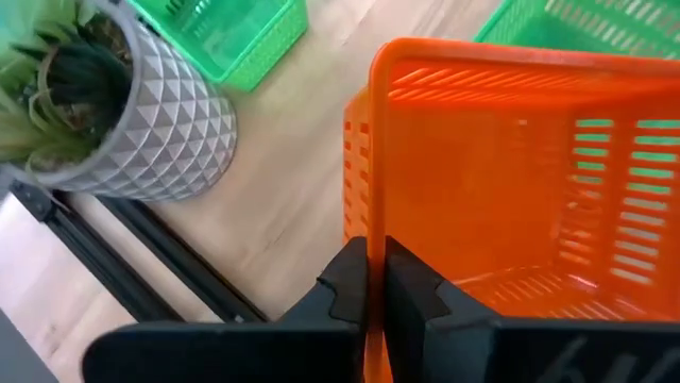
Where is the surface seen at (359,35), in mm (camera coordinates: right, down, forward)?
(17, -158, 342)

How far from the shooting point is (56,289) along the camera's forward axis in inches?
14.35

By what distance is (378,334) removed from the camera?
91mm

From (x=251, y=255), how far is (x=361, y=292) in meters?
0.288

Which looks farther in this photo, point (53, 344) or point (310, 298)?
point (53, 344)

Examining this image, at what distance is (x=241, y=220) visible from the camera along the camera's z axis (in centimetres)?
34.5

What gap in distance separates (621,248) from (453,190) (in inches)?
3.56

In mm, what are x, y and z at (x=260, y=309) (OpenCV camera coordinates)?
(-78, 109, 327)

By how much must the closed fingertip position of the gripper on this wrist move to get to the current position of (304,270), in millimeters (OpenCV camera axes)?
(-46, 54, 219)

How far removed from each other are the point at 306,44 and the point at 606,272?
314 millimetres

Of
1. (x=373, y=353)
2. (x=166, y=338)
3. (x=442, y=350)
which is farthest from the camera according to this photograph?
(x=373, y=353)

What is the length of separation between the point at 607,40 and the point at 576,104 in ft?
0.505

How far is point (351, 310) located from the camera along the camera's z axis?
6.2 centimetres

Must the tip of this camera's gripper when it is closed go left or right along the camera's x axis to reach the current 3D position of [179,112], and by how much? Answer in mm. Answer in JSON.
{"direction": "left", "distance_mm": 124}

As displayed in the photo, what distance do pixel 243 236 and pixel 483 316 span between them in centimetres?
30.9

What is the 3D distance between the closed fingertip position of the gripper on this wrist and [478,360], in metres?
0.067

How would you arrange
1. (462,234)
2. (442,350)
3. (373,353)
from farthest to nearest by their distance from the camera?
(462,234) → (373,353) → (442,350)

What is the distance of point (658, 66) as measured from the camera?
114mm

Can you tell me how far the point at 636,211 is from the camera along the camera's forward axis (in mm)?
169

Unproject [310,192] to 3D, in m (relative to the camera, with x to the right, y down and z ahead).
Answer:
(-0.031, -0.002, 0.335)

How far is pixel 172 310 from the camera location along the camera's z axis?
0.335 meters

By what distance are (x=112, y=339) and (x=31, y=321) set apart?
47.2 cm

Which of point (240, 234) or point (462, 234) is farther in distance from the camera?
point (240, 234)

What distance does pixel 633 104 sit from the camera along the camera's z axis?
166 millimetres

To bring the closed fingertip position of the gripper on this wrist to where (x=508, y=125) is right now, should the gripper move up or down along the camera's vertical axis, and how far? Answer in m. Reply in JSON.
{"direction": "up", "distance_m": 0.055}

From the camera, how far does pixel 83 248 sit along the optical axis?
36.1 centimetres

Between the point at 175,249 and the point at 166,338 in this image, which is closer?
the point at 166,338
